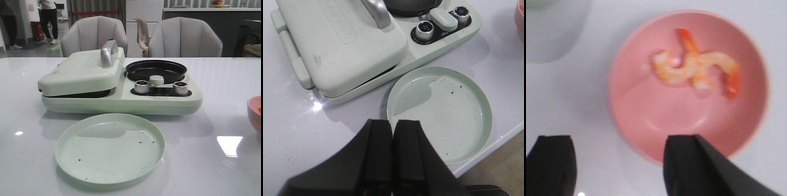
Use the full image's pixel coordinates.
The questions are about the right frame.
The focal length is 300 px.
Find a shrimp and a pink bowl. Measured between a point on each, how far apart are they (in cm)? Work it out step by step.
Shrimp: pixel (696, 67), depth ≈ 29.5 cm
Pink bowl: pixel (630, 120), depth ≈ 27.3 cm
Difference across the image ≈ 8.3 cm
Depth difference = 29.5 - 27.3 = 2.2 cm
Distance = sqrt(difference across the image^2 + depth difference^2) = sqrt(8.3^2 + 2.2^2) = 8.6 cm
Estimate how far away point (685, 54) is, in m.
0.296
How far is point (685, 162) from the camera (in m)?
0.095
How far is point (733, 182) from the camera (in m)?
0.078
